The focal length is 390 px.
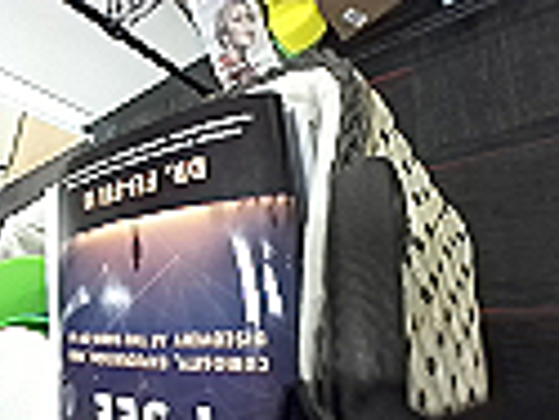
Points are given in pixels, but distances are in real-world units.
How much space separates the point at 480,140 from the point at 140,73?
1.339 meters

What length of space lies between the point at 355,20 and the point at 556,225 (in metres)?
0.579

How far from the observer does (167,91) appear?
169.3 centimetres

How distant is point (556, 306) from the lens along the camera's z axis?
0.717 metres

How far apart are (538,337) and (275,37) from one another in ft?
2.794

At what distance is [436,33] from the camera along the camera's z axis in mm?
1026

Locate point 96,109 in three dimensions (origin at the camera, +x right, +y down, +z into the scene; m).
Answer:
(-0.860, -0.472, 1.794)

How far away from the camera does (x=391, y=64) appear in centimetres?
108.5

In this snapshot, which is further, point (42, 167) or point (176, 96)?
point (42, 167)

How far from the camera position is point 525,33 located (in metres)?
0.891

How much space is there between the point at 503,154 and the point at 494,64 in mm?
224

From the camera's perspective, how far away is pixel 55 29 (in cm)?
136.3

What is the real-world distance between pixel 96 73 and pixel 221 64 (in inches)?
33.26

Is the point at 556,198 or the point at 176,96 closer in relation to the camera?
the point at 556,198

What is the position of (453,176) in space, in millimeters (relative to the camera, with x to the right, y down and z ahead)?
(391, -75, 896)

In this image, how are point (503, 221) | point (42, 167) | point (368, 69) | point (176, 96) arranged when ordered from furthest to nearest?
point (42, 167)
point (176, 96)
point (368, 69)
point (503, 221)

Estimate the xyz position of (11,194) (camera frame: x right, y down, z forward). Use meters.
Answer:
(-1.905, -0.112, 2.679)

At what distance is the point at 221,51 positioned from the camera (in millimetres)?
1023

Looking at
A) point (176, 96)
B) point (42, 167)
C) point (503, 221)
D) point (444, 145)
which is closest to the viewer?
point (503, 221)

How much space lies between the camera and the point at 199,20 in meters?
1.018

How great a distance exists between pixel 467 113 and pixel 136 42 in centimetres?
77.7

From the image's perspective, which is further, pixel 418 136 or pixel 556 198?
pixel 418 136

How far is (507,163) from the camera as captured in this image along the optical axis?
0.836 metres
